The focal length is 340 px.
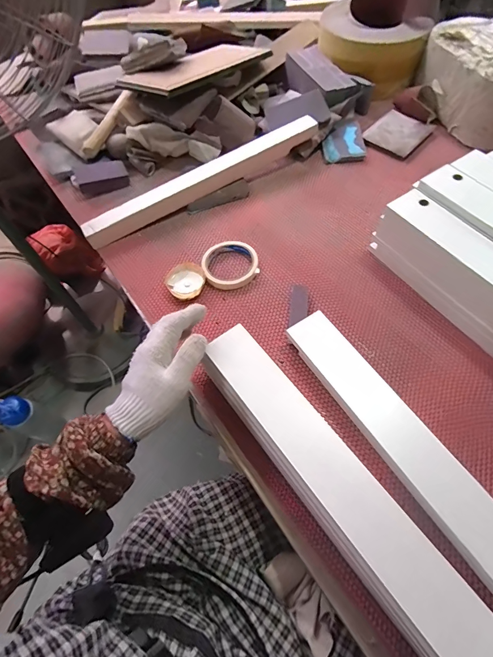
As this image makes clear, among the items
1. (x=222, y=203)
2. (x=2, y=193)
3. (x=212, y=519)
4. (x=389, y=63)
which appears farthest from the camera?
(x=2, y=193)

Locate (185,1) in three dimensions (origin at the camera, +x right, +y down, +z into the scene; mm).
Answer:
(-190, -1010, 1054)

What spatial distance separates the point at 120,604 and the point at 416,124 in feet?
3.077

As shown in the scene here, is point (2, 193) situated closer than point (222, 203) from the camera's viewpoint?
No

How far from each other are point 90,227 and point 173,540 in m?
0.506

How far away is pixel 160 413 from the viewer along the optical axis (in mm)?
356

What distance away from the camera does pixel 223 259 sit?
583mm

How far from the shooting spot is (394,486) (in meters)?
0.407

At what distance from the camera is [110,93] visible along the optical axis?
0.740m

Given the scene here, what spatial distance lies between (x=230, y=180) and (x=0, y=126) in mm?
724

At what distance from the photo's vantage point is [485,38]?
661 millimetres

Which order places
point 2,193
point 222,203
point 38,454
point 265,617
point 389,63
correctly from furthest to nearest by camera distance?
point 2,193 → point 389,63 → point 222,203 → point 265,617 → point 38,454

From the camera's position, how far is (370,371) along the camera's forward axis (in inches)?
17.82

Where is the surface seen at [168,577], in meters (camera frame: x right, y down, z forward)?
(-0.093, 0.297, 0.406)

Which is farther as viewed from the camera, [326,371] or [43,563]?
[326,371]

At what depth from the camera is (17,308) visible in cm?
103.9

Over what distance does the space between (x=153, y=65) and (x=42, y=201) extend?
988 millimetres

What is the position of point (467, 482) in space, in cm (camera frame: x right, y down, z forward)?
(24.9, 17.4, 38.5)

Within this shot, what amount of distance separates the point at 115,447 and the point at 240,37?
98.5cm

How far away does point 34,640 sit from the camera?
225mm

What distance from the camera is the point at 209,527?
443 millimetres

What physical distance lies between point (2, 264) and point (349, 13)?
1.140 meters

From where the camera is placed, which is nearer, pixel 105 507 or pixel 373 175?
pixel 105 507
